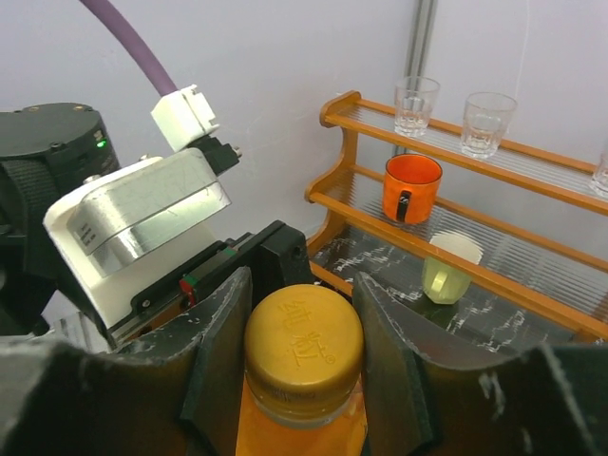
distance from camera to the orange mug near <410, 187> - 0.553 metres
depth of the pale cup near <446, 268> - 0.571 metres
the point at <147, 215> camera distance - 0.105 metres
the point at <317, 412> range from camera - 0.113 metres
